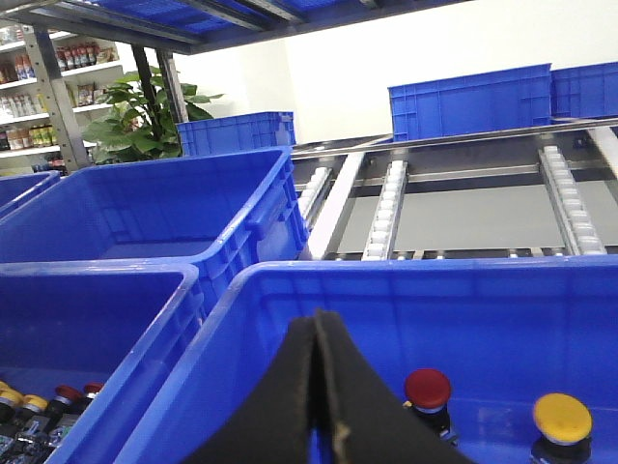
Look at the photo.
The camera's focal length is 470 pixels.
Operator: If you stood where the camera is, facing the same way, which way, right or left, would you turn your head to look straight at the yellow button at (563, 420)?
Robot: Right
Operator: If I put my fingers on the right side of the yellow button at (563, 420), from the camera's view, are they between the yellow button at (563, 420) and the red button at (428, 386)?
Robot: No
Operator: Taking min over x of the image's centre point and the red button at (428, 386), which would be picked, the centre or the object?
Robot: The centre
